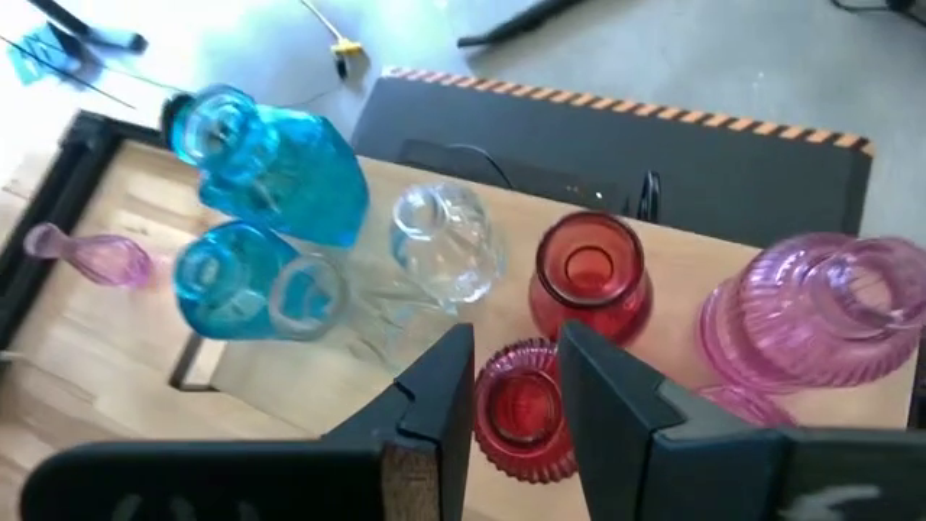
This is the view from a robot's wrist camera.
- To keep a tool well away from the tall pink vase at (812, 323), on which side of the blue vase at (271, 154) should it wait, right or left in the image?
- Left.
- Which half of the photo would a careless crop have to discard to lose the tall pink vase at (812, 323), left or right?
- Right.
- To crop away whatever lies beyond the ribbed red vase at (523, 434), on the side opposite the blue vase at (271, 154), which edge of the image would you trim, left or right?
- Right.
